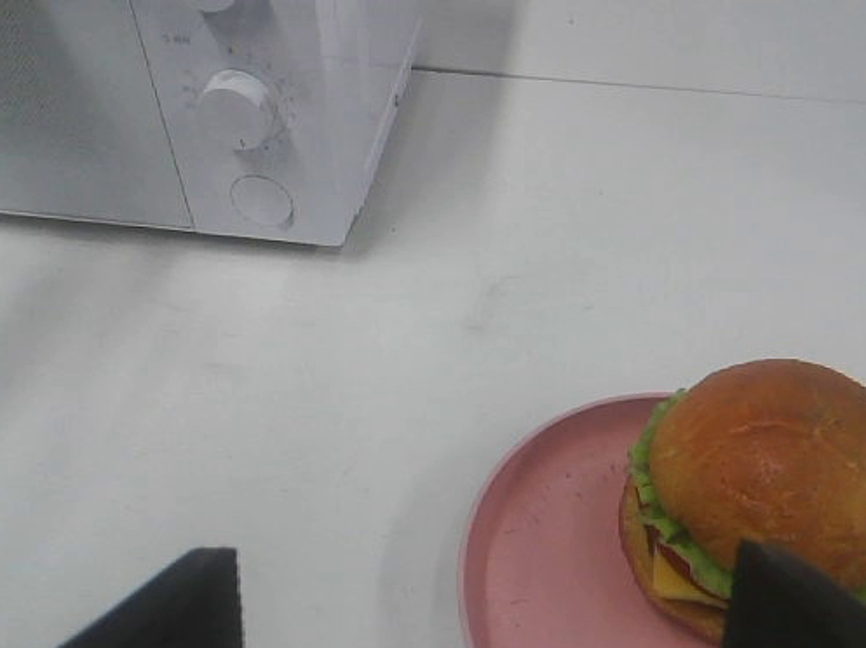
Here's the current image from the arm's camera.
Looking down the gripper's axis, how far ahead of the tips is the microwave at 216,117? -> 14.7 in.
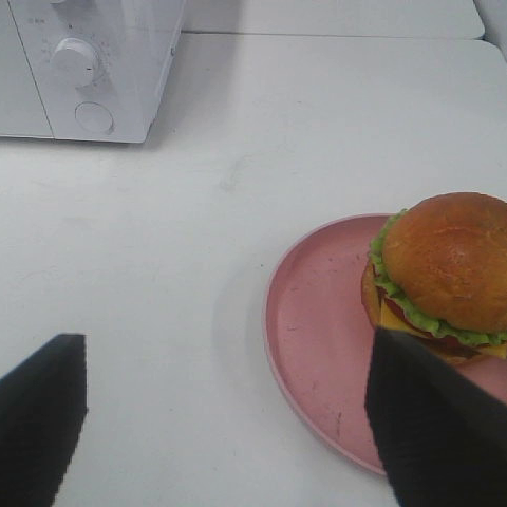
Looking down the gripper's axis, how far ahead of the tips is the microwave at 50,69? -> 15.5 in.
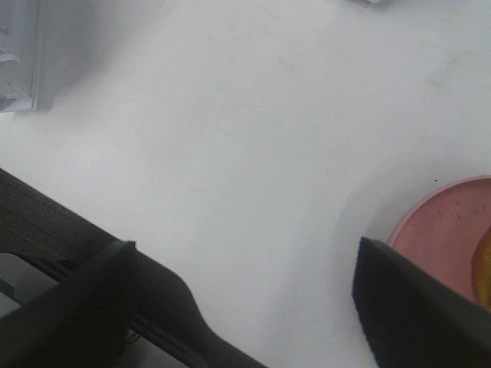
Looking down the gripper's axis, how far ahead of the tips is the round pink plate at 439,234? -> 7.1 in.
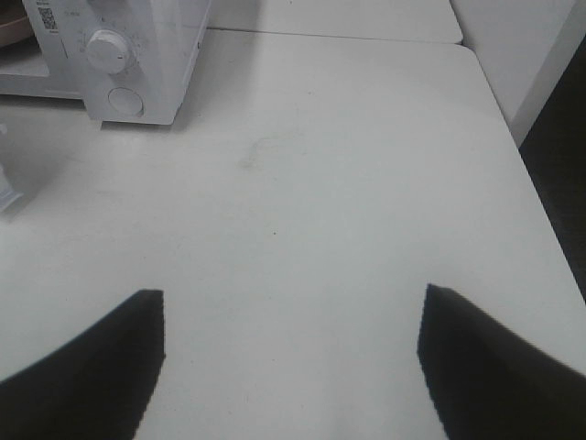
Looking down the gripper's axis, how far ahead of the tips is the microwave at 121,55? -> 14.0 in.
